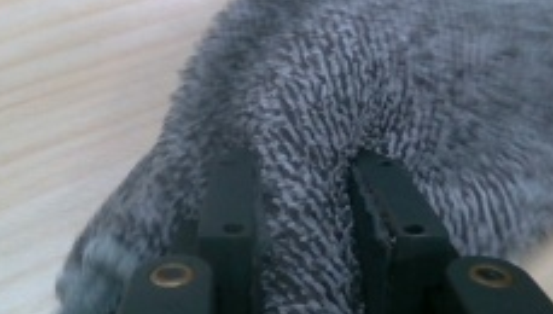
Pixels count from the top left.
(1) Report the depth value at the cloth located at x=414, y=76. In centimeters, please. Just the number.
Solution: 9.9
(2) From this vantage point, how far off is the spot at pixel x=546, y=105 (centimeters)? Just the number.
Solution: 10.4
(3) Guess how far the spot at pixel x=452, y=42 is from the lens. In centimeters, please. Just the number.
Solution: 10.3
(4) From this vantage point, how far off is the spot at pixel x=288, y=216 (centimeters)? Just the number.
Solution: 8.7
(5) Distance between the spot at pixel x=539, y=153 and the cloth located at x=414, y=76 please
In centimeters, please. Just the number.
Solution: 2.9
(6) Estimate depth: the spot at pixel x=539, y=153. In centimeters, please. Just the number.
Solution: 10.3
